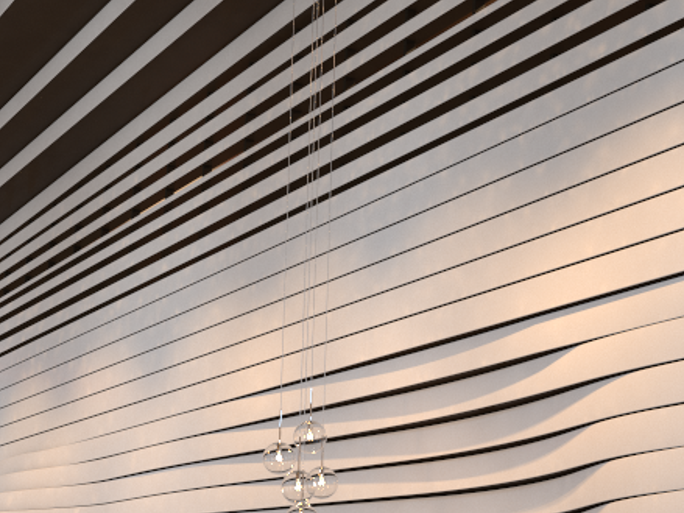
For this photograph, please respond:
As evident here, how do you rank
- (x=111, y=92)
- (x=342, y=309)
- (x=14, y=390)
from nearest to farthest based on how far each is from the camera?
(x=342, y=309), (x=111, y=92), (x=14, y=390)

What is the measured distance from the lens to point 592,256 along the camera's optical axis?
6356mm

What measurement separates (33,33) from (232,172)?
2083mm

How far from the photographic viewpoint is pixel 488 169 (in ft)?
23.3

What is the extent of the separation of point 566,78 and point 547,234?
73 centimetres

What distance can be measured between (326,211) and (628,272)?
8.27 feet

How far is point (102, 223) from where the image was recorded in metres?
11.4

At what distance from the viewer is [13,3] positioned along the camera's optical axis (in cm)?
1000

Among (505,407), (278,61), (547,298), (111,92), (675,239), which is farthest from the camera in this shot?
(111,92)

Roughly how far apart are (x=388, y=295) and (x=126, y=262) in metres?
3.54

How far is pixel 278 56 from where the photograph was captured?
30.5 ft

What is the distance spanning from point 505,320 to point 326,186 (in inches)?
76.3

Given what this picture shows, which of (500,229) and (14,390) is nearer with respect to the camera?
(500,229)

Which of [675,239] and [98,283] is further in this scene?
[98,283]

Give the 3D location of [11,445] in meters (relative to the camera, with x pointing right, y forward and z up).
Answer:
(-2.97, 12.13, -1.67)

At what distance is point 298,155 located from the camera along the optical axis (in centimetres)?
878

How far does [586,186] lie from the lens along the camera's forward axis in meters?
6.48

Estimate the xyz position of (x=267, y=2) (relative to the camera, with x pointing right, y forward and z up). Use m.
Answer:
(-0.50, 9.25, 1.61)

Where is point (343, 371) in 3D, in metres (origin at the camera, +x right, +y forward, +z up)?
(0.01, 7.91, -0.65)

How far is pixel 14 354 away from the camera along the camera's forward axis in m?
12.4

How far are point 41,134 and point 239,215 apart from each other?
3212 millimetres

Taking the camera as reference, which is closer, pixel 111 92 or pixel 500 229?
pixel 500 229

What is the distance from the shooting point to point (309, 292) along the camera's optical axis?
8284 mm
